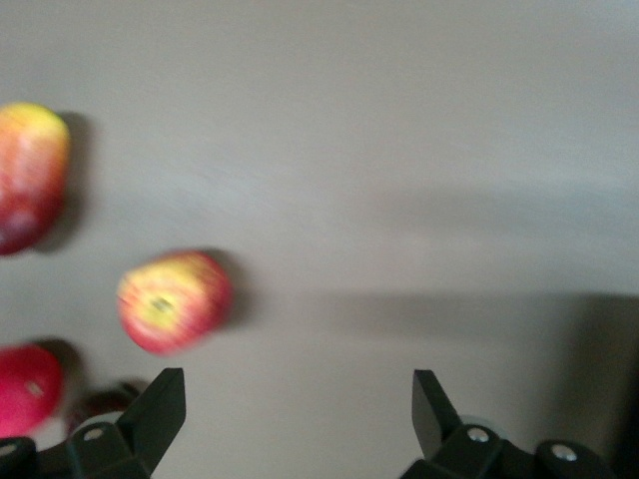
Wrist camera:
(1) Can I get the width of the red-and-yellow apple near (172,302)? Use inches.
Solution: Maybe 3.0 in.
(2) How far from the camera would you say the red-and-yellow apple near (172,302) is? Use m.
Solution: The camera is 0.252 m from the red-and-yellow apple near (172,302).
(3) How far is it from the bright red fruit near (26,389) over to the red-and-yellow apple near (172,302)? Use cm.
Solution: roughly 14.6 cm
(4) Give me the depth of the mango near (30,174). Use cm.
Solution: Looks like 27.5 cm.
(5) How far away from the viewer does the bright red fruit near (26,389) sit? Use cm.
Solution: The camera is 28.7 cm from the bright red fruit near (26,389).
